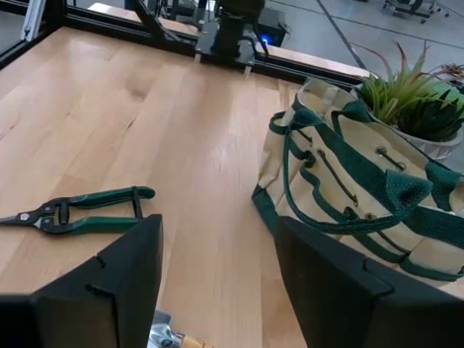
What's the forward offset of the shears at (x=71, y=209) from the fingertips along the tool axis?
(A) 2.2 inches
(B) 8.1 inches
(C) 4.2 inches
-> B
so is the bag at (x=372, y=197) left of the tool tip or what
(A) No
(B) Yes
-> A
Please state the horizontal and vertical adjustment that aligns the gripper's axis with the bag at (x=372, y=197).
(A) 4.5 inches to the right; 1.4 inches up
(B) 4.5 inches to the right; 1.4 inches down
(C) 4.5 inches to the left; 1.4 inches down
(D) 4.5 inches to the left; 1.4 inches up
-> B
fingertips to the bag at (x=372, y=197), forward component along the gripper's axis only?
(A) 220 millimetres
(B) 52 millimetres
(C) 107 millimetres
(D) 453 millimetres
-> C
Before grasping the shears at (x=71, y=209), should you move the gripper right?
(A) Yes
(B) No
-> B
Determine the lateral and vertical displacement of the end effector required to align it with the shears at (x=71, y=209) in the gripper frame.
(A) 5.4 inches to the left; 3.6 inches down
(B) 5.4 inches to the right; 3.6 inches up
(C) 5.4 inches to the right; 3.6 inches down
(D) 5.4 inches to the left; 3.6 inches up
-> A
